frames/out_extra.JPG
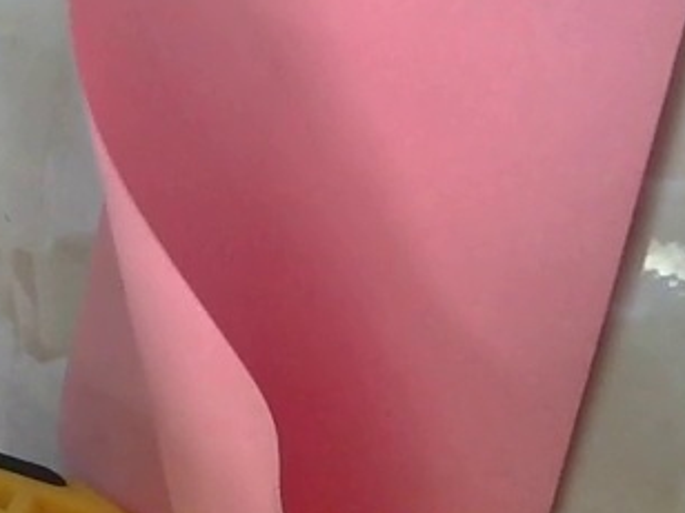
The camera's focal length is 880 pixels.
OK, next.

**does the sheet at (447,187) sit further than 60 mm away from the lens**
Yes

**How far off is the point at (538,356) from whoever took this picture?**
Around 95 mm

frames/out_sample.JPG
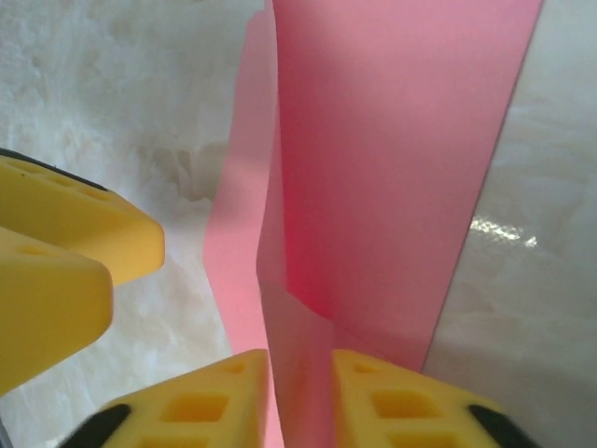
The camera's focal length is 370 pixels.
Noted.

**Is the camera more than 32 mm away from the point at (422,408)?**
Yes

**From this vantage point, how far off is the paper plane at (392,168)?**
Around 103 mm

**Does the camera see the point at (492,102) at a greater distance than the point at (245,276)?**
No

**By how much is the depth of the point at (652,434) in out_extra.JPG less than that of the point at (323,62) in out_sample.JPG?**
31 mm

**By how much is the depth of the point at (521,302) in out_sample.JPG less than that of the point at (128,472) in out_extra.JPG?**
58 mm

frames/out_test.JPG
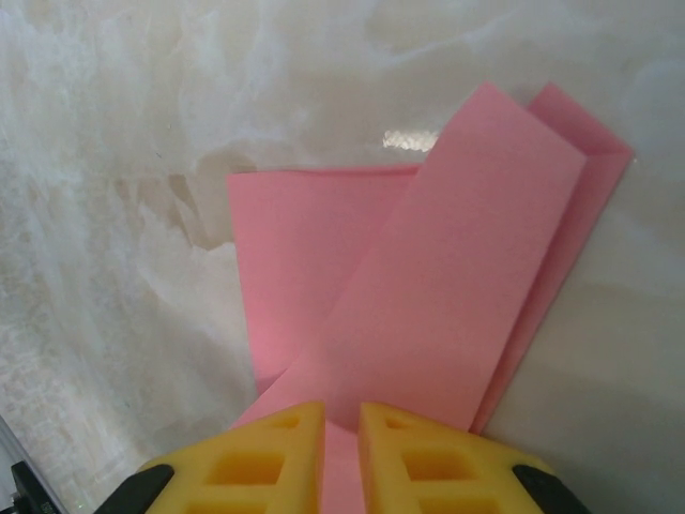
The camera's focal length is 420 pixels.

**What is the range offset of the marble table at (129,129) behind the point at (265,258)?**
Around 27 mm

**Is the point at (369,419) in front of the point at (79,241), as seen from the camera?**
Yes

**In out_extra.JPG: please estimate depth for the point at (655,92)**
Around 88 mm

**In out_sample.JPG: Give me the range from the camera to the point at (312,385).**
Around 103 mm

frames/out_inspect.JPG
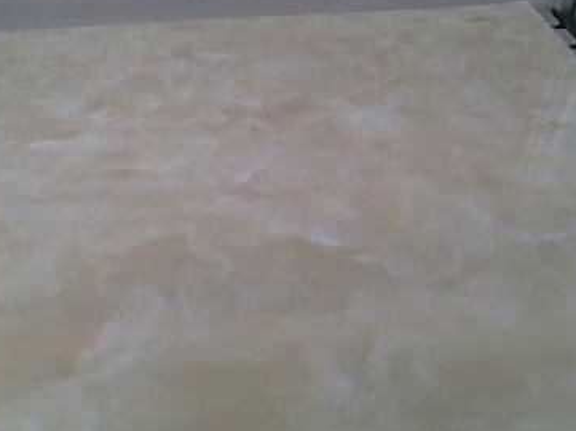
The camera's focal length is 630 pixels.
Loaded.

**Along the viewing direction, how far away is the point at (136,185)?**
Around 288 mm

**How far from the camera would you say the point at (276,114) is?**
Around 334 mm

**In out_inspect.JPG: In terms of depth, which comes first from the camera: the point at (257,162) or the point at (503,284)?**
The point at (503,284)

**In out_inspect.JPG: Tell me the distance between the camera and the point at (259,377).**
Around 217 mm

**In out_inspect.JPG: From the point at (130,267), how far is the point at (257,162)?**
Around 85 mm

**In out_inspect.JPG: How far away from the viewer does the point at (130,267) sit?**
Around 252 mm

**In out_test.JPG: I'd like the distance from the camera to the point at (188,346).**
Around 136 mm

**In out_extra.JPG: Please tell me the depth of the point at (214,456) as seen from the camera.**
Around 108 mm

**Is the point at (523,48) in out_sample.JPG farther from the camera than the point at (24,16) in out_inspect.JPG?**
No

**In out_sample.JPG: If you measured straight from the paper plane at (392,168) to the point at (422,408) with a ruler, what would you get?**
Around 62 mm

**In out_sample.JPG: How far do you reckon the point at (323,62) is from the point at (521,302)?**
Around 90 mm

